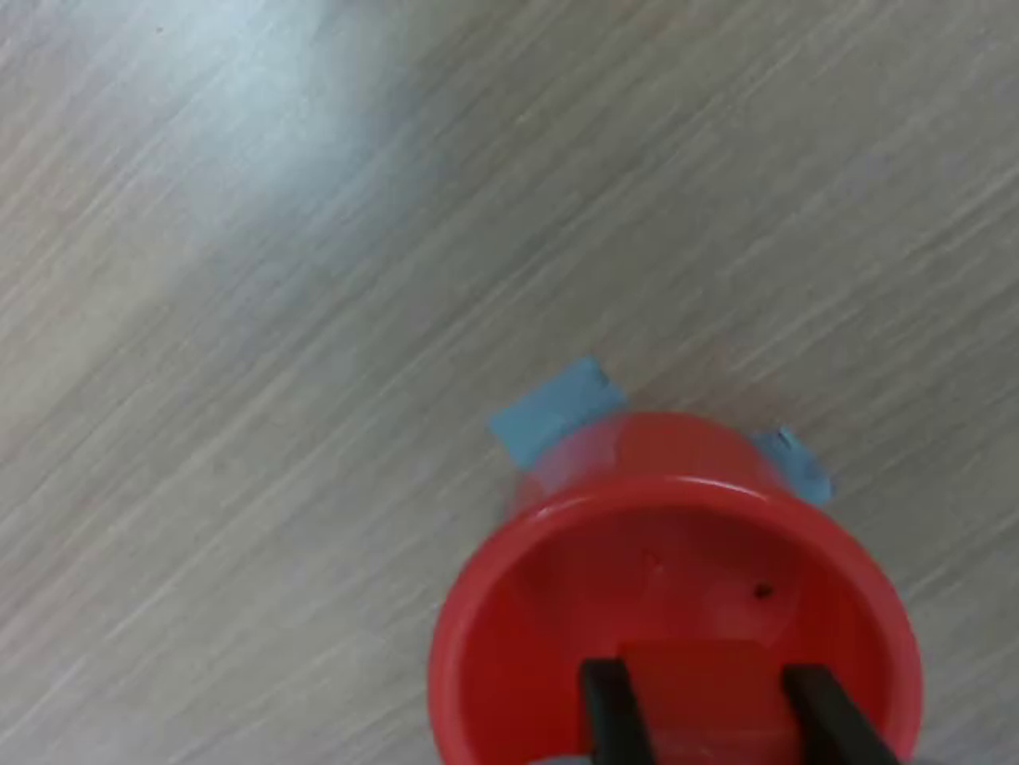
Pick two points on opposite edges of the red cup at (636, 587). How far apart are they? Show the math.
Actual size ≈ 8.1 cm
Opposite edges: (451, 590), (888, 583)
Size in the image = √((888 - 451)² + (590 - 583)²) = 437 px
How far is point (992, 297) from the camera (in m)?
0.24
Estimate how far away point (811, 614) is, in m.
0.24
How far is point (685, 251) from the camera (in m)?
0.24
